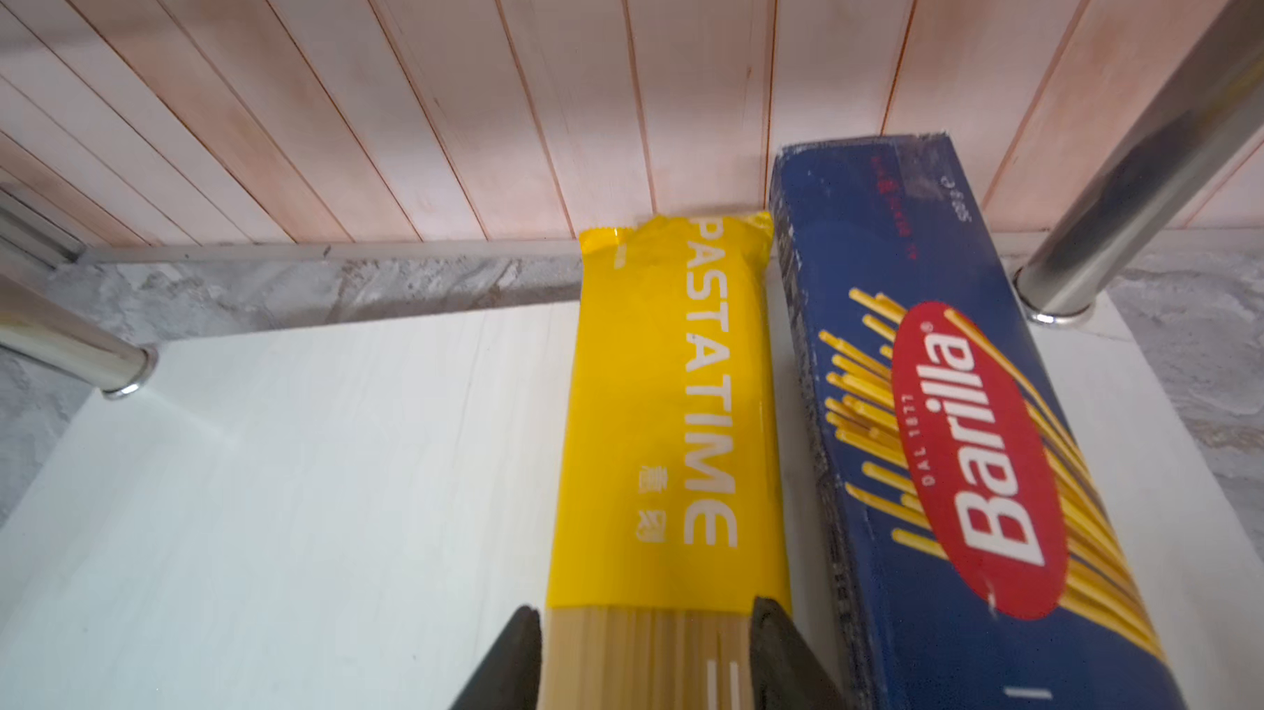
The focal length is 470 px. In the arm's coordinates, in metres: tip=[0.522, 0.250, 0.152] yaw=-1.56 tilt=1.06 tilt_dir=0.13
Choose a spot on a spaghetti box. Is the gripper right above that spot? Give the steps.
Spaghetti box: pixel (1012, 686)
Where the gripper would land: (659, 643)
Error right in the image ≈ 0.079 m
Error up in the image ≈ -0.010 m
Image right, in the arm's axes = (cos(yaw), sin(yaw)) = (cos(-1.56), sin(-1.56)) = (0.011, -1.000)
Image up, in the arm's axes = (-sin(yaw), cos(yaw)) = (1.000, 0.011)
Move = error right × image right + error up × image up = 0.079 × (0.011, -1.000) + (-0.010) × (1.000, 0.011) = (-0.009, -0.079) m
New position = tip + move = (0.522, 0.250) + (-0.009, -0.079) = (0.513, 0.171) m
Length of the move = √((-0.009)² + (-0.079)²) = 0.080 m
Lined up (within 0.02 m)? 0.080 ≥ 0.02, so no
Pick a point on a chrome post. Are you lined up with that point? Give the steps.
Chrome post: pixel (1096, 238)
Where the gripper would land: (659, 643)
Error right in the image ≈ 0.152 m
Error up in the image ≈ 0.106 m
Image right, in the arm's axes = (cos(yaw), sin(yaw)) = (cos(-1.56), sin(-1.56)) = (0.011, -1.000)
Image up, in the arm's axes = (-sin(yaw), cos(yaw)) = (1.000, 0.011)
Move = error right × image right + error up × image up = 0.152 × (0.011, -1.000) + 0.106 × (1.000, 0.011) = (0.108, -0.151) m
New position = tip + move = (0.522, 0.250) + (0.108, -0.151) = (0.630, 0.099) m
Length of the move = √(0.108² + (-0.151)²) = 0.186 m
Lined up (within 0.02 m)? 0.186 ≥ 0.02, so no
